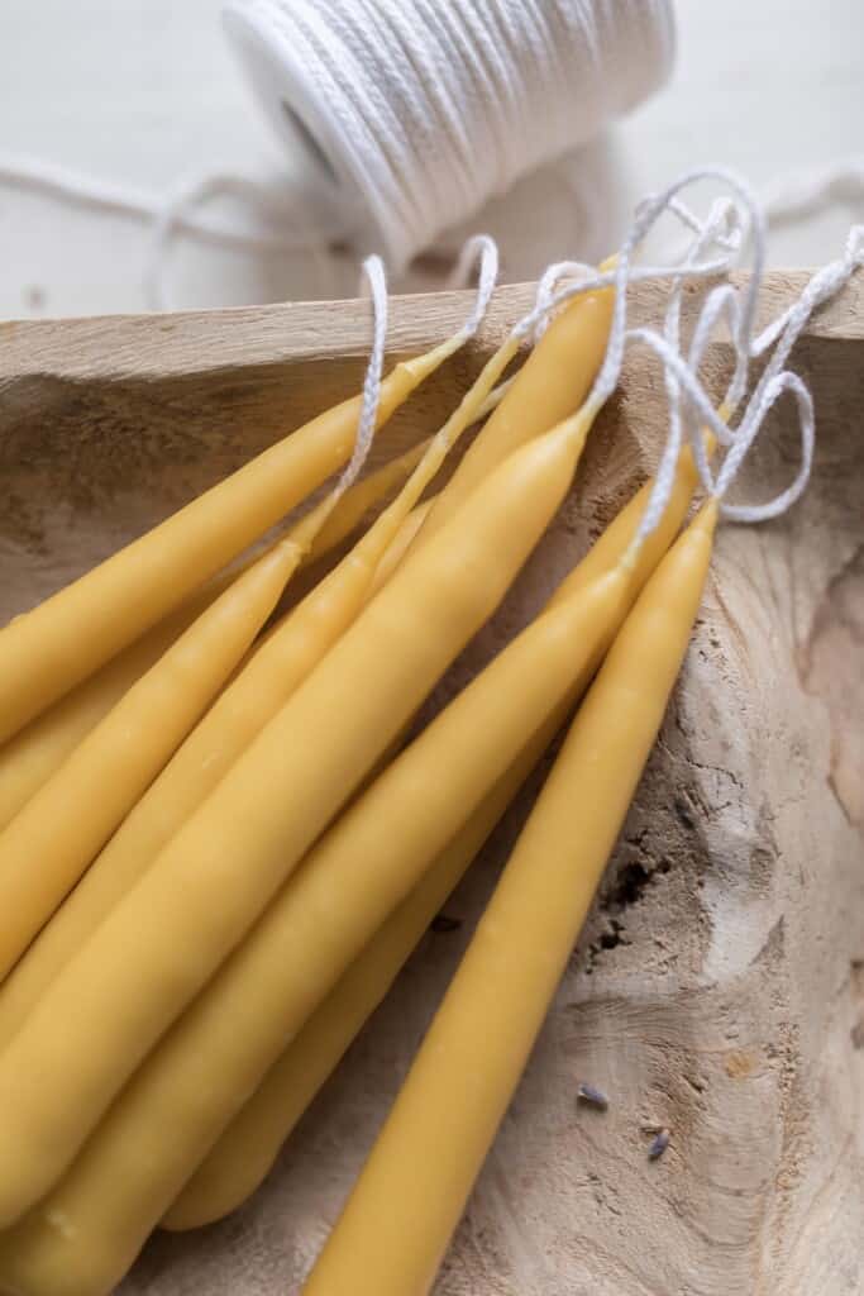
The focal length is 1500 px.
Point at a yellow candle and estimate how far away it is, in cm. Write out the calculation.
Location: (397, 929)
Edge pixels: (184, 1228), (690, 456)
Size in pixels = √((690 - 184)² + (1228 - 456)²) = 923 px
Physical size ≈ 19.7 cm
Distance from the camera = focal length × physical size / size in pixels = 1500 × 19.7 / 923 = 32.0 cm
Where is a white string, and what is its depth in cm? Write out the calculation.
Location: (378, 341)
Edge pixels: (329, 496), (477, 234)
Size in pixels = √((477 - 329)² + (496 - 234)²) = 301 px
Physical size ≈ 6.7 cm
Distance from the camera = focal length × physical size / size in pixels = 1500 × 6.7 / 301 = 33.4 cm
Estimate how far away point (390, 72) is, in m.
0.357
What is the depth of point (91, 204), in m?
0.431
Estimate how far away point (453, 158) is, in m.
0.368
